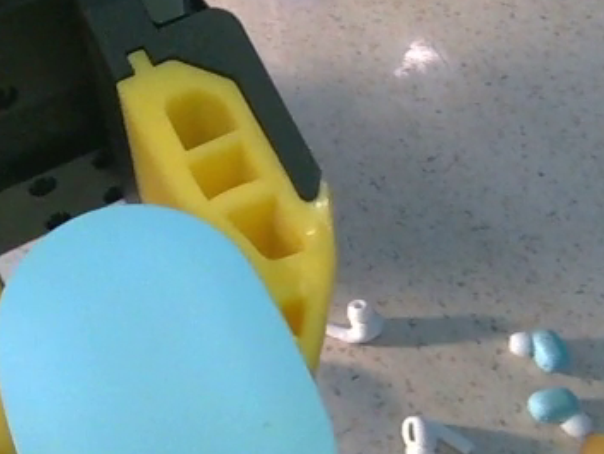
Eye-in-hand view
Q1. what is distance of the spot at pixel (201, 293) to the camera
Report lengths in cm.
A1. 9.5 cm, roughly.

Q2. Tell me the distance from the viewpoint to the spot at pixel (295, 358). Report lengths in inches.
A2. It's about 3.7 in away.

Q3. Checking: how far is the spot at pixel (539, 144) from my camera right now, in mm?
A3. Maybe 415 mm.

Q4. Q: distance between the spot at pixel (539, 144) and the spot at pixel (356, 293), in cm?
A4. ~15.0 cm

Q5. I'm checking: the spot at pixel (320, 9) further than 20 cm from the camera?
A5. Yes

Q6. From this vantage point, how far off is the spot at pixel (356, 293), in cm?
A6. Close to 36.4 cm.

